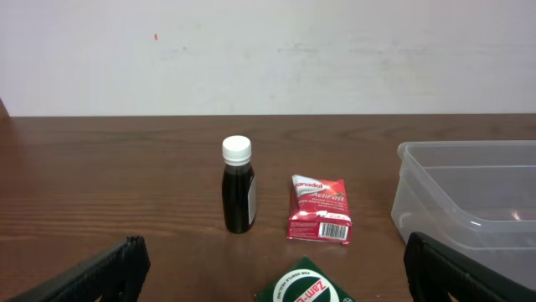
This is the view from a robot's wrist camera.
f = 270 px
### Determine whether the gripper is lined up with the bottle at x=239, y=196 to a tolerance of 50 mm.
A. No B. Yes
A

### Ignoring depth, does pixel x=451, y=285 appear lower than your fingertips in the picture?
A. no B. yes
B

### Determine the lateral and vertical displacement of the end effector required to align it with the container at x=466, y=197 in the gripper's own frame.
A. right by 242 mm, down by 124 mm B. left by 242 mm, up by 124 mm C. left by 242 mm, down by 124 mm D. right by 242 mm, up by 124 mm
A

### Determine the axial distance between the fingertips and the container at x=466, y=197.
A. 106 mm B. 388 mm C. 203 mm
C

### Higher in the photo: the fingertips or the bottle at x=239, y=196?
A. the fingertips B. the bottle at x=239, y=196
B

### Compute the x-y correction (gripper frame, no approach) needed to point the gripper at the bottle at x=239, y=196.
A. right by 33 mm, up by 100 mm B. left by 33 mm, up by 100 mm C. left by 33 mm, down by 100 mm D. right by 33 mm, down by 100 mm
C

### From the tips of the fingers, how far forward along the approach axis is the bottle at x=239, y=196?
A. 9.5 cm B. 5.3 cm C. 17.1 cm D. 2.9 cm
C

